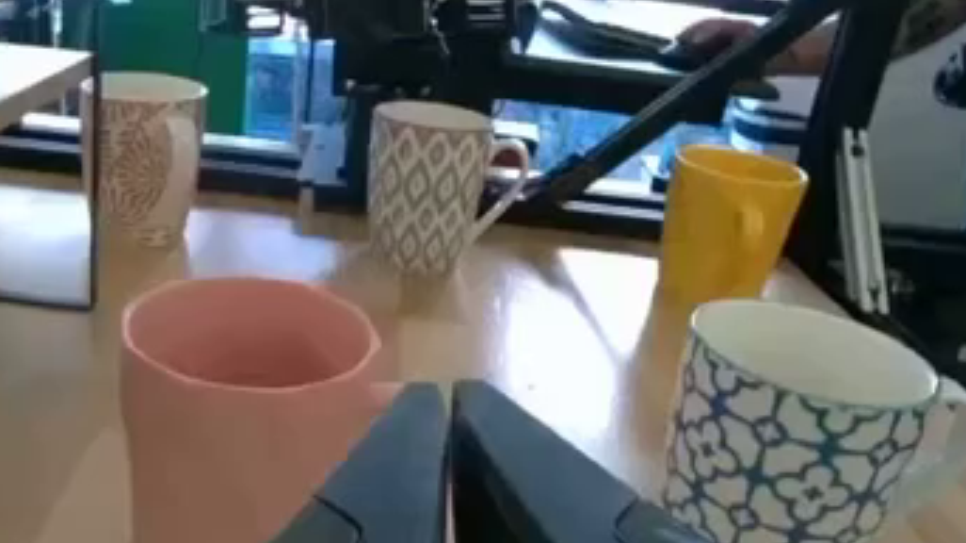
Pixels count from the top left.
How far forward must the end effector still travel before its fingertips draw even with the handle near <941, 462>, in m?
About 0.16 m.
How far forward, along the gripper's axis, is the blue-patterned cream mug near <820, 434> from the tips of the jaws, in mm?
About 173 mm.
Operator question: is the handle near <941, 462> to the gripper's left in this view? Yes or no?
No.
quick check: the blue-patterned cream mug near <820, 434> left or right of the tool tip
Right.
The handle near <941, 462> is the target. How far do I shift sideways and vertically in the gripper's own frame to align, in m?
Right 0.18 m; down 0.11 m.
